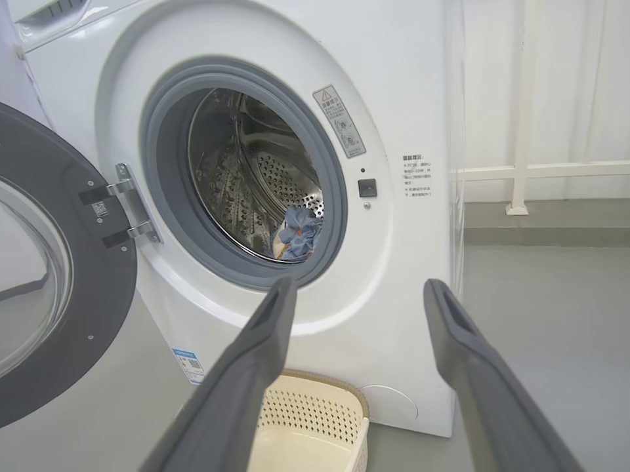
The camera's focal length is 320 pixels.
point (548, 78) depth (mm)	823
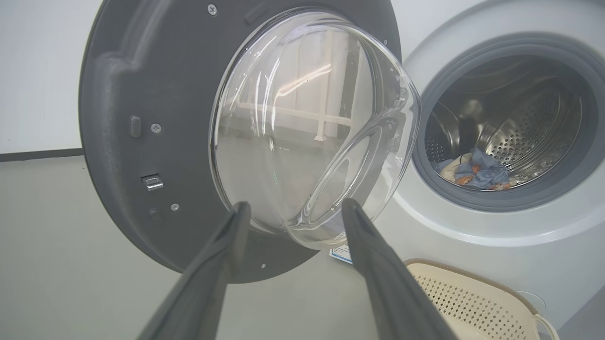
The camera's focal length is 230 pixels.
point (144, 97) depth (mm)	154
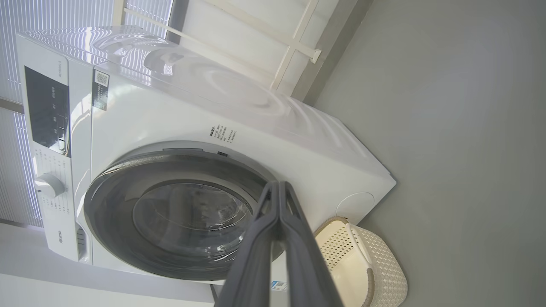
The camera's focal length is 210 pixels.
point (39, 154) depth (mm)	395
